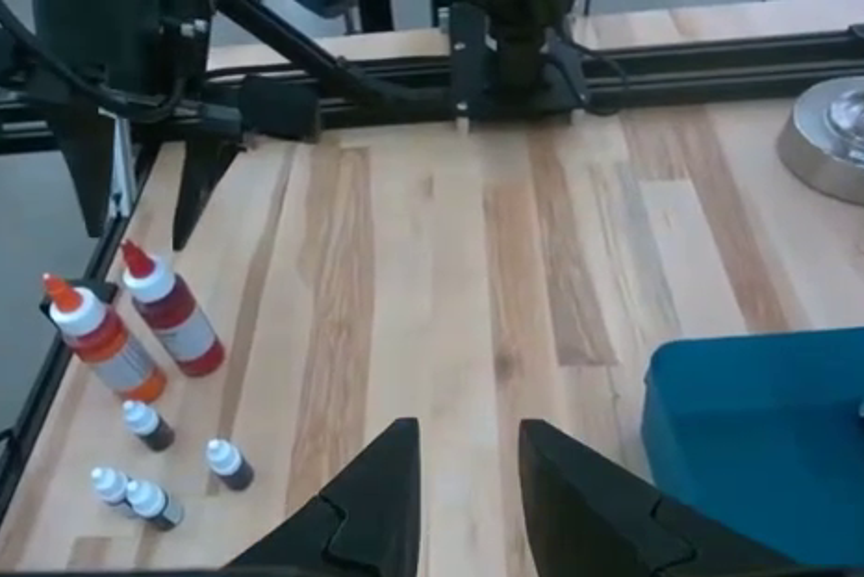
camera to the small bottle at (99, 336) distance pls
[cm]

The depth is 37 cm.

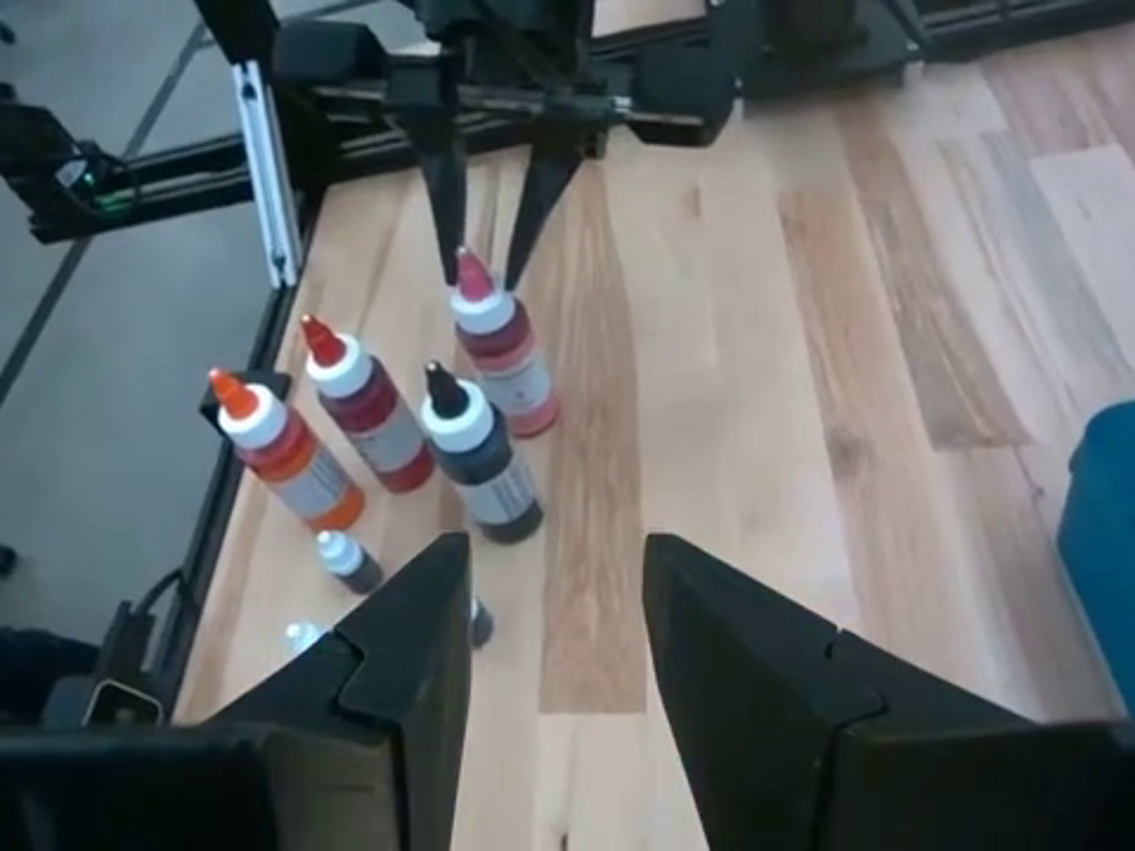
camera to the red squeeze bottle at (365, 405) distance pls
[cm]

The depth is 36 cm.

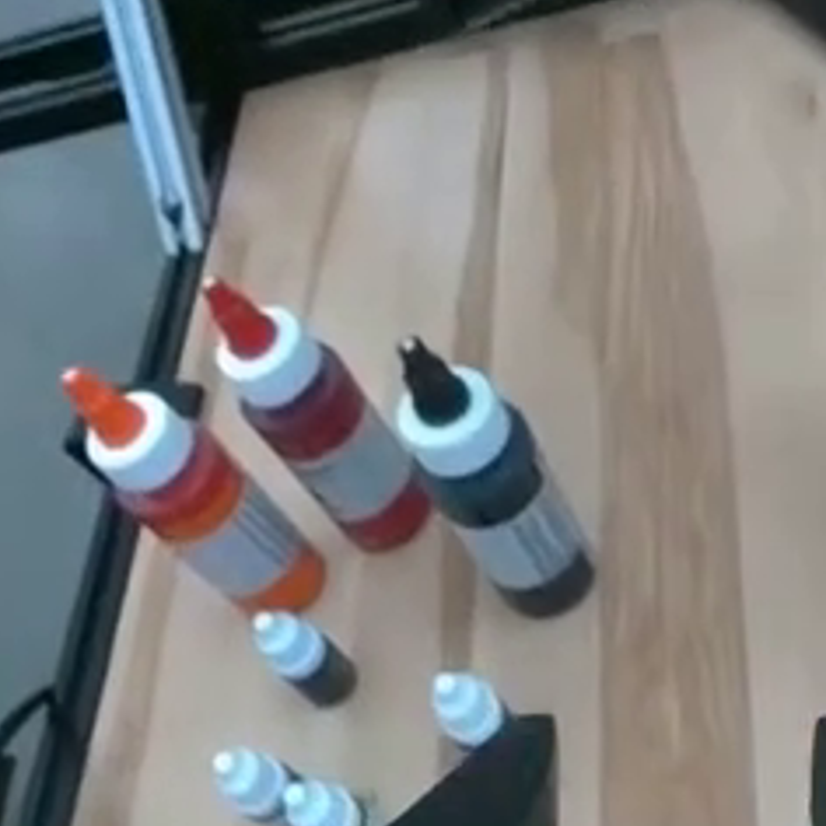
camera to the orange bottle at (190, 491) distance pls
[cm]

The depth is 34 cm.

